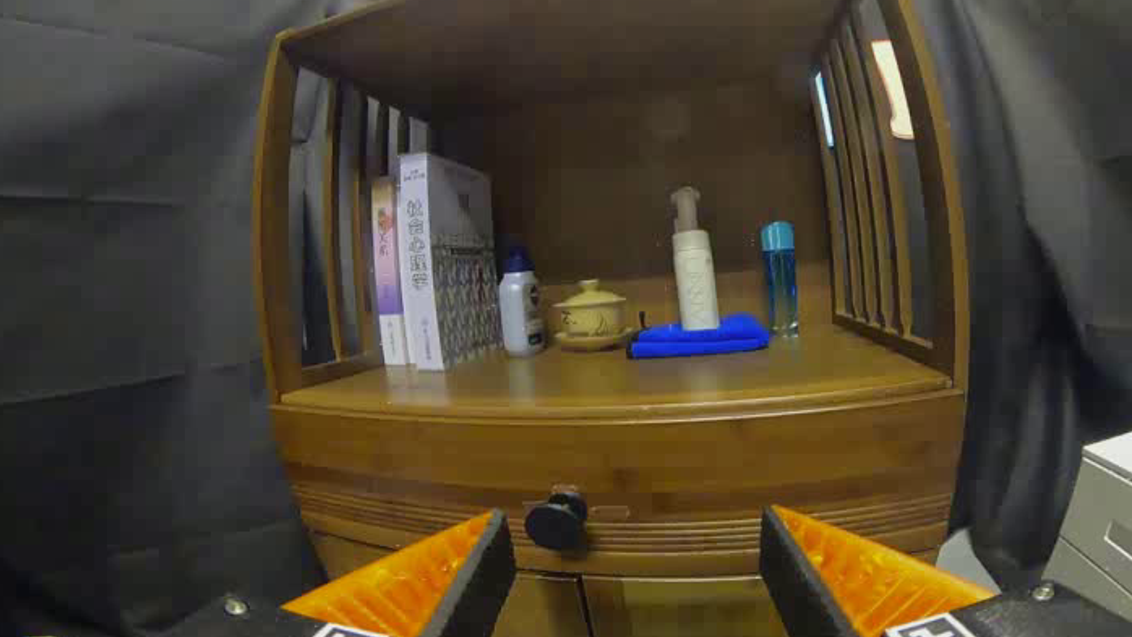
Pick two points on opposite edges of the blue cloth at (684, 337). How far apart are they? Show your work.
Real size ≈ 13.1 cm
Endpoints: (632, 342), (766, 330)
Size in pixels = sqrt((766 - 632)^2 + (342 - 330)^2) = 135 px
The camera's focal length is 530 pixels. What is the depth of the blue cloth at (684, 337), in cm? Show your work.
Depth = focal length * real size / size in pixels = 530 * 13.1 / 135 = 51.4 cm
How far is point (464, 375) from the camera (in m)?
0.47
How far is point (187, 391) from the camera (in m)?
0.69
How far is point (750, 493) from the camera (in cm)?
31.6
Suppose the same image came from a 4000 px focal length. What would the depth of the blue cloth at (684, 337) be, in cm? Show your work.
Depth = focal length * real size / size in pixels = 4000 * 13.1 / 135 = 388.1 cm
